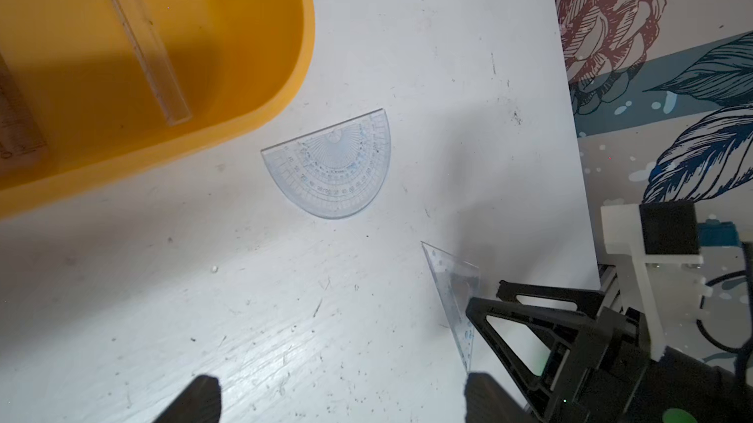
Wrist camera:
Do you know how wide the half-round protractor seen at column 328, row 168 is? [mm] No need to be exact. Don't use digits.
Fifty-six millimetres.
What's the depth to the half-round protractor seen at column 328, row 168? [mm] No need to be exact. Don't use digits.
Two hundred fifteen millimetres.
